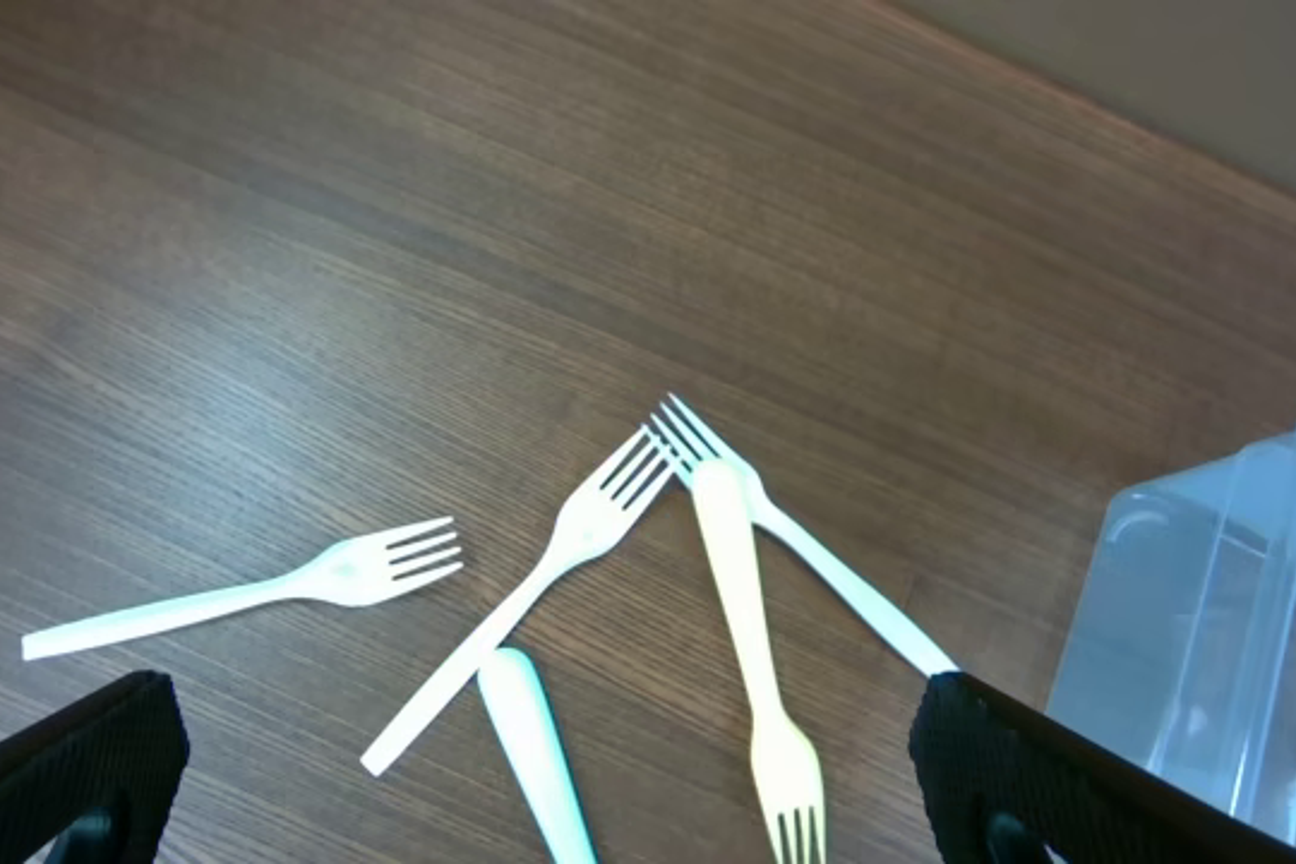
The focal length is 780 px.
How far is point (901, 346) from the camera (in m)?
0.36
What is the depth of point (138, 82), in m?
0.37
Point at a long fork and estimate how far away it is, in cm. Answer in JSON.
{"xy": [615, 493], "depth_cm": 32.8}
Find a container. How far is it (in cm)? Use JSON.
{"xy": [1191, 661], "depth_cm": 26.4}
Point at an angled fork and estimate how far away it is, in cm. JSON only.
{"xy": [370, 567], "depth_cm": 30.9}
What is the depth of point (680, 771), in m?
0.30
